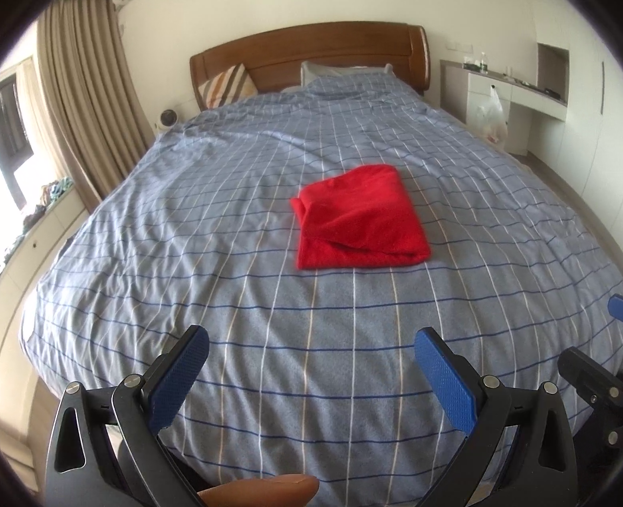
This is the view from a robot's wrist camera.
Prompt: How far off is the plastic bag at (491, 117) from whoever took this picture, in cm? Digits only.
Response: 116.8

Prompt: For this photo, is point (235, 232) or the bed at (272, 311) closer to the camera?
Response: bed at (272, 311)

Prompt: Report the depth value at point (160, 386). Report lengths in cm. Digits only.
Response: 6.2

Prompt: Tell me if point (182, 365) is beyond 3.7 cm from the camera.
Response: Yes.

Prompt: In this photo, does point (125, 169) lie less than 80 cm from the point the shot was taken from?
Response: No.

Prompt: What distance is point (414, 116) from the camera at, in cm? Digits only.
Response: 84.3

